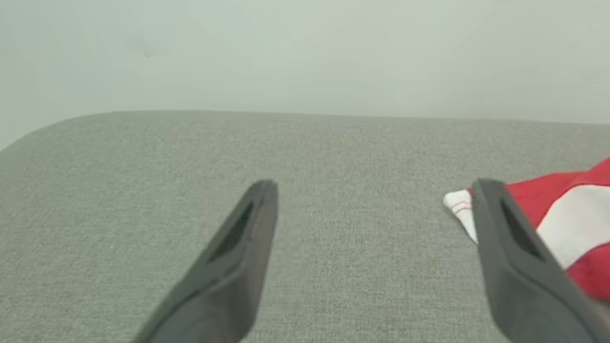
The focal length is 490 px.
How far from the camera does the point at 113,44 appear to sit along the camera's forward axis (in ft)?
1.995

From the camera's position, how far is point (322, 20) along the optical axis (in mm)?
562

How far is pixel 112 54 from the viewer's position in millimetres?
615

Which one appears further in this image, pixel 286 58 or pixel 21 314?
pixel 286 58

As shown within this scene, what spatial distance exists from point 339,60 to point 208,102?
0.174m

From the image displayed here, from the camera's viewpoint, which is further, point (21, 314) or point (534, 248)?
point (21, 314)

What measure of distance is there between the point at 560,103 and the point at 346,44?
0.903 ft

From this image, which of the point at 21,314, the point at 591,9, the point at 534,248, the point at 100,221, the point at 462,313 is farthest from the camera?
the point at 591,9

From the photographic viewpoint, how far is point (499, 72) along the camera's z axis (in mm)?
565

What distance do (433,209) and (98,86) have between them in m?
0.490

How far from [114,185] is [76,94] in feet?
1.120

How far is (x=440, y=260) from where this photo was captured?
26.7 cm

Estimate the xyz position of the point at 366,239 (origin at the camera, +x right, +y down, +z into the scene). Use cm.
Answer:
(3.5, 3.9, 28.7)

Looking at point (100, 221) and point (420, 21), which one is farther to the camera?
point (420, 21)

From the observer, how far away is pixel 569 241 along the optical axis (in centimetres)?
23.8

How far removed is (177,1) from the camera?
1.879 feet

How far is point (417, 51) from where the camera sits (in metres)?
0.565

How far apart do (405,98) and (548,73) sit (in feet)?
0.574

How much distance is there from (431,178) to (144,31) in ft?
1.360

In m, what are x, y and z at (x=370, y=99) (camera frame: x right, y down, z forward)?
(0.080, -0.090, 0.601)

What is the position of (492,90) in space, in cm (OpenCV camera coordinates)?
(22.7, -9.9, 57.6)

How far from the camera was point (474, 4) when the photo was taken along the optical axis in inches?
20.89

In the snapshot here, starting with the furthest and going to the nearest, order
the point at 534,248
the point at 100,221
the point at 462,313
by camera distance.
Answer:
the point at 100,221 → the point at 462,313 → the point at 534,248
